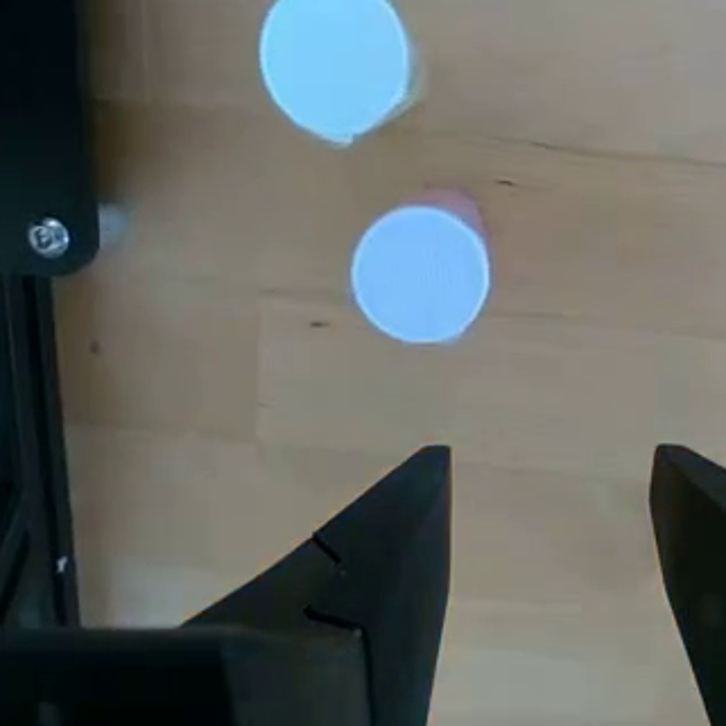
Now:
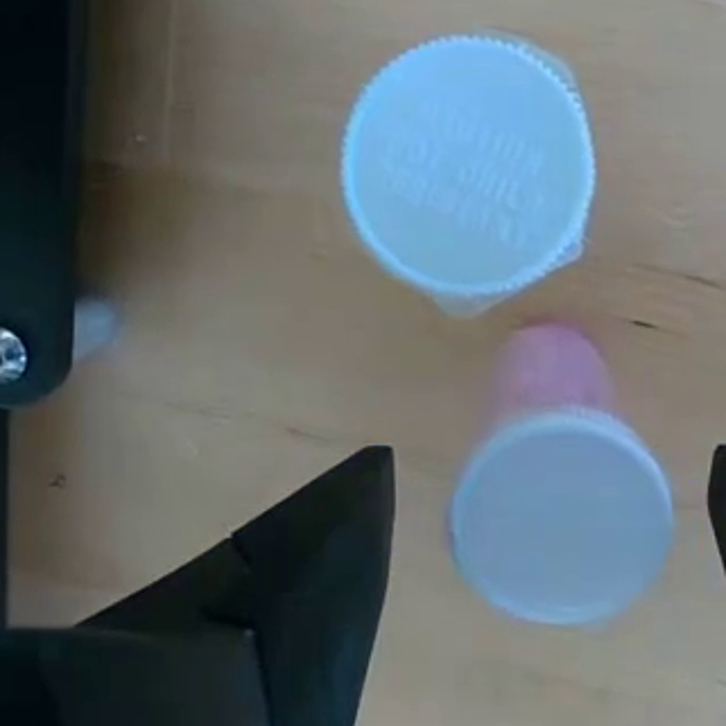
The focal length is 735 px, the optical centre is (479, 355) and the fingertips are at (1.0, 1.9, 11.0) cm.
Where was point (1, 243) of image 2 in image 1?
[42, 155]
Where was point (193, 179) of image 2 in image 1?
[166, 106]
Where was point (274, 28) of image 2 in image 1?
out of view
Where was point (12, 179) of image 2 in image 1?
[45, 109]
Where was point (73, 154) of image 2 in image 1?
[84, 89]
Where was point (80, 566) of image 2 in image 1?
[119, 415]
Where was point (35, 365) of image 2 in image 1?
[74, 243]
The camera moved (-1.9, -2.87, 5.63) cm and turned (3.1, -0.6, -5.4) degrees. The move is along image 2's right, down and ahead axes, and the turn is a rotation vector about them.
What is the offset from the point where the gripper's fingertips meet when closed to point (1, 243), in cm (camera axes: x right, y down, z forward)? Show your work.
Match in image 1: (42, 155)
Lens distortion: small
Without the rotation = (42, 155) rotated by (-3.1, 0.6, 5.4) degrees = (77, 159)
Parallax in y = 159 − 243 = -84 px
Pixels from centre = 159 − 355 = -196 px
Depth = (focal length × move down − pixels from centre × move ahead) / parallax = (735 × (-2.87) − (-196) × 5.63) / (-84) = (-2109.45 − (-1103.48)) / (-84) = -1005.97 / (-84) = 12.0 cm
Right of the camera = (x − centre x) × depth / focal length = (1 − 479) × 12.0 / 735 = -7.8 cm
Down from the camera = (y − centre y) × depth / focal length = (243 − 355) × 12.0 / 735 = -1.8 cm
From the fingertips = (right, down, depth) − fingertips = (-7.8, -1.8, 12.0) − (1.0, 1.9, 11.0) = (-8.8, -3.7, 1.0) cm
Between the fingers? no
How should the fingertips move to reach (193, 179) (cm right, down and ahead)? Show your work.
Match in image 1: (166, 106)
Lens distortion: too large to triangulate
Estimated depth ≈ 14.0 cm
Right of the camera = (x − centre x) × depth / focal length = (193 − 479) × 14.0 / 735 = -5.4 cm
Down from the camera = (y − centre y) × depth / focal length = (179 − 355) × 14.0 / 735 = -3.4 cm
From the fingertips = (right, down, depth) − fingertips = (-5.4, -3.4, 14.0) − (1.0, 1.9, 11.0) = (-6.4, -5.3, 3.0) cm
Between the fingers? no
